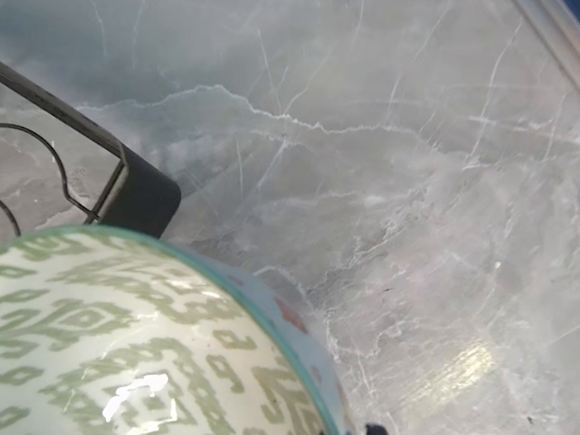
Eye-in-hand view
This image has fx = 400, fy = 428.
pixel x=143, y=340 camera distance ... 6 inches
depth at pixel x=473, y=46 ... 9 inches
camera-to-pixel x=146, y=66 distance ... 10 inches
viewer distance to pixel x=277, y=186 ... 9 inches
